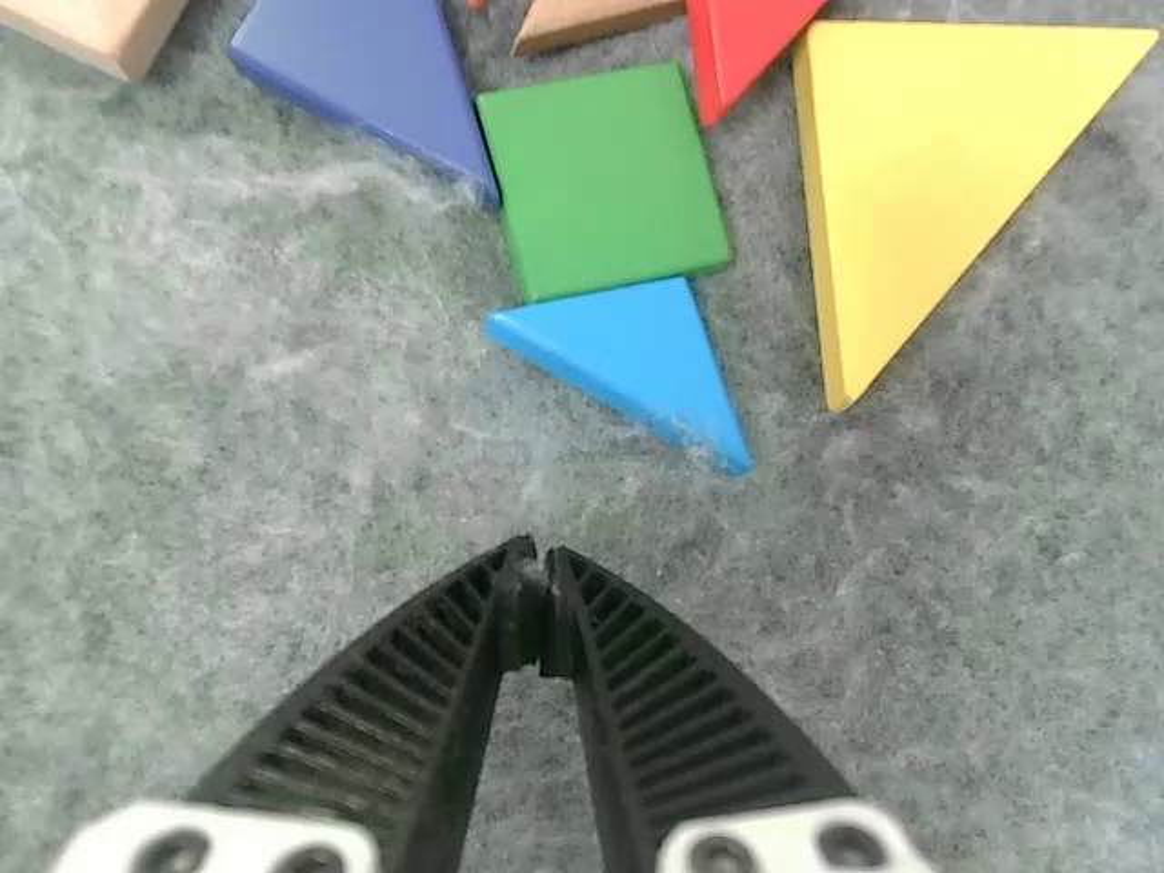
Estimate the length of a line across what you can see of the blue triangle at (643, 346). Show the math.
Physical span ≈ 2.3 cm
Endpoints: (611, 406), (681, 278)
Apparent span = sqrt((681 - 611)^2 + (406 - 278)^2) = 146 px
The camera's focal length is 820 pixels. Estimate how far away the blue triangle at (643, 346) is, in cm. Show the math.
Distance = focal length * physical span / apparent span = 820 * 2.3 / 146 = 12.9 cm
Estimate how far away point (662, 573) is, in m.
0.135
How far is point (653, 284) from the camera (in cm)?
13.1
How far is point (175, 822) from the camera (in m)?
0.072
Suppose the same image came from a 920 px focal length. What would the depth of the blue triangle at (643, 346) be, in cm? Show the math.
Distance = focal length * physical span / apparent span = 920 * 2.3 / 146 = 14.5 cm
